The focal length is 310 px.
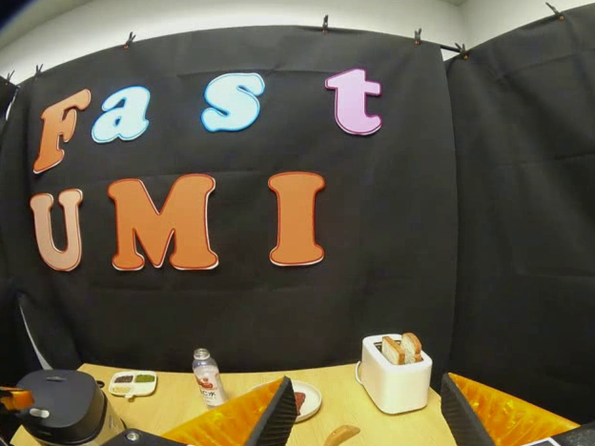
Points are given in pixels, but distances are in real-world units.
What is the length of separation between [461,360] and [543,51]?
120.4 centimetres

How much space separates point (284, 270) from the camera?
0.88 m

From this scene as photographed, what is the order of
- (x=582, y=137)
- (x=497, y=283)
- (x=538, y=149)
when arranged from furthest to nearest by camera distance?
(x=497, y=283), (x=538, y=149), (x=582, y=137)

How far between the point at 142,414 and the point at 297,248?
0.70 metres

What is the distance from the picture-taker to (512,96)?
704 millimetres

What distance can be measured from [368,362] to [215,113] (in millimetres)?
904

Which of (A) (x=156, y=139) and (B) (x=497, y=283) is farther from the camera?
(A) (x=156, y=139)

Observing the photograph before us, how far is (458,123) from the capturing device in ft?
3.11

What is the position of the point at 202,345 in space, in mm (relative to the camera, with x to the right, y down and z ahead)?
(-321, 426, 868)

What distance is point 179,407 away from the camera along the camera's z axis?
0.61 metres

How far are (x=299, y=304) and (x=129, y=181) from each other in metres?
0.69

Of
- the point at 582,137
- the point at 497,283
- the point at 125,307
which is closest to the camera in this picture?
the point at 582,137

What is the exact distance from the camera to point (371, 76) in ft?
3.04

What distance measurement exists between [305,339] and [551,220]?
818 millimetres

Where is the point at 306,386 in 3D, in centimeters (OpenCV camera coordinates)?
(0.3, 48.3, 69.6)

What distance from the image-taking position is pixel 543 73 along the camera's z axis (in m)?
0.57

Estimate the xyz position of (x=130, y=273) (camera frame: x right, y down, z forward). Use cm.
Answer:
(-54.5, 16.7, 85.9)

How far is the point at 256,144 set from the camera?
2.906ft

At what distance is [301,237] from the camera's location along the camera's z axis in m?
0.89

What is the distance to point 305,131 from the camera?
0.90 metres

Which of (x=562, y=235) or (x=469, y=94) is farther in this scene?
(x=469, y=94)

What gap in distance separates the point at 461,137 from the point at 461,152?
6.7cm

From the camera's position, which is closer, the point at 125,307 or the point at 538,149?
the point at 538,149
